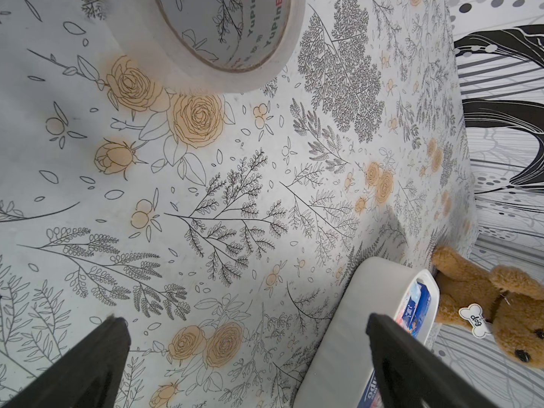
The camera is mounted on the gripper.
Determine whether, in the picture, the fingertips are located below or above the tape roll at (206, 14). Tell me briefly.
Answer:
The fingertips appear below the tape roll at (206, 14) in the picture.
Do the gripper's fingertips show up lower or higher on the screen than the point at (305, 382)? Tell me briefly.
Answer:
The gripper's fingertips are higher in the shot.
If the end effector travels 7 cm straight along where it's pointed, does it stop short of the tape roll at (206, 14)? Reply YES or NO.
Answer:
YES
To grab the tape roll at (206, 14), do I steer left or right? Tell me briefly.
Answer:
Compared with the jaws, the tape roll at (206, 14) is off to the left.
